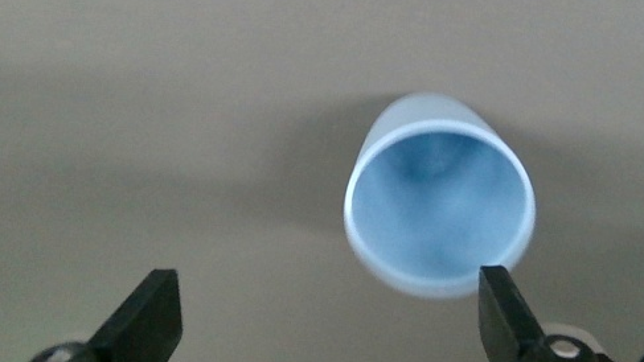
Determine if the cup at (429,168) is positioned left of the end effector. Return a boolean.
False
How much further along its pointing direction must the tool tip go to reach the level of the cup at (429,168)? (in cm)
15.1 cm
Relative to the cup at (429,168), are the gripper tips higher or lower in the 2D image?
Lower
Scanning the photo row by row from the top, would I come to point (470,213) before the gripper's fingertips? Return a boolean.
True
